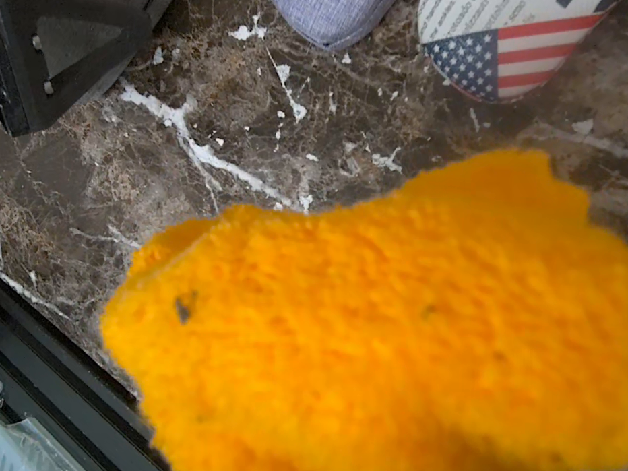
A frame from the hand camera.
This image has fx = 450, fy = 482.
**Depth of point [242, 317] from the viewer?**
About 2.6 inches.

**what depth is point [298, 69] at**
About 9.4 inches.

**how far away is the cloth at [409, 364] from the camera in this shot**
About 2.4 inches.

